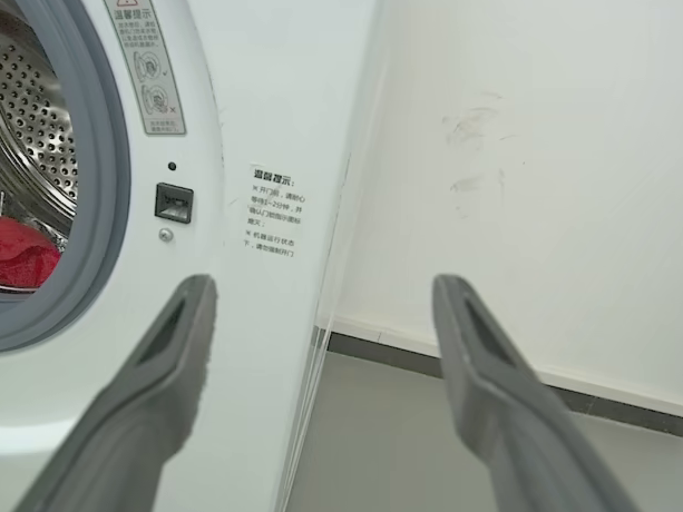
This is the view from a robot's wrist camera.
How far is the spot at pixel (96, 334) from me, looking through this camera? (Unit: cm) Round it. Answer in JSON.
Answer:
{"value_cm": 39}
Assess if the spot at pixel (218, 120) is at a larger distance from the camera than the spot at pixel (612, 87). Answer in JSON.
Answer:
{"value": false}
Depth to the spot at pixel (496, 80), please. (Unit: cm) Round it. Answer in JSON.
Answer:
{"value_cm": 84}
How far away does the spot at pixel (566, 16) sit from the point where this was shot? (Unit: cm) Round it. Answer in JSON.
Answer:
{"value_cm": 79}
